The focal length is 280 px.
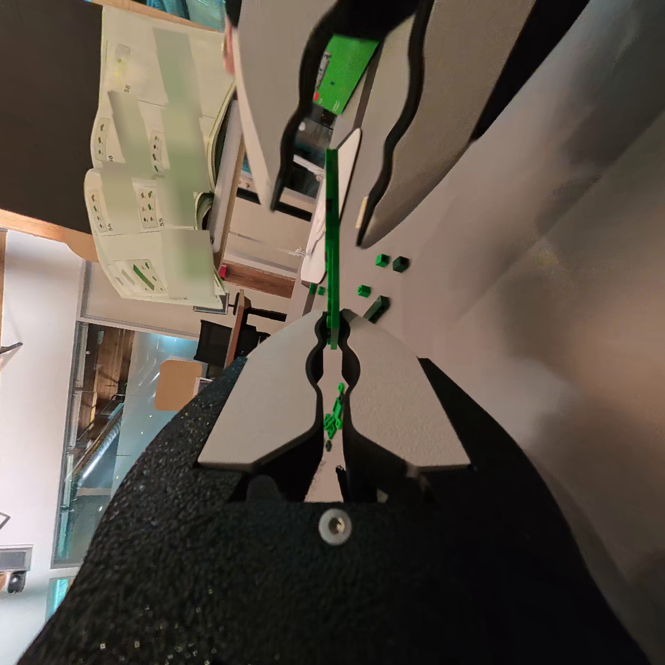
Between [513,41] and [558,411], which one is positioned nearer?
[513,41]

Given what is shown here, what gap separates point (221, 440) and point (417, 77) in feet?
0.40

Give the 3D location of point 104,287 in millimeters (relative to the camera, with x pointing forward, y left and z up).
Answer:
(3322, 2720, 534)

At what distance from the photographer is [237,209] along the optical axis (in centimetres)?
352.6

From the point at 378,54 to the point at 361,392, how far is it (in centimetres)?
51.3

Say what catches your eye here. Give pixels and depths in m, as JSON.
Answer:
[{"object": "grey table", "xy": [486, 251], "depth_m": 0.150}, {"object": "green plate", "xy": [333, 230], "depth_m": 0.124}]

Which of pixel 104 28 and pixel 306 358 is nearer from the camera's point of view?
pixel 306 358

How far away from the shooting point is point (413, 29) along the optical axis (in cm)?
8.3

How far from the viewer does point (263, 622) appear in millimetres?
40

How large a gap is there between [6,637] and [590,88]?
7.49 m

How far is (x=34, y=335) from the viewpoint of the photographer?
319.0 cm

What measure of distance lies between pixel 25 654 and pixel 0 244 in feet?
15.00

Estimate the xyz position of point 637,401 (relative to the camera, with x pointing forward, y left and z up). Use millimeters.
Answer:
(86, -94, -21)

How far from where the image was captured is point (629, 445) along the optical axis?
8.5cm

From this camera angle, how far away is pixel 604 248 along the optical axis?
3.99 inches

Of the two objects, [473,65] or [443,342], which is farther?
[443,342]

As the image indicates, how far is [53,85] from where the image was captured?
37.2 centimetres

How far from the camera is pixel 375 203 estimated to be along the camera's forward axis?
11.0cm
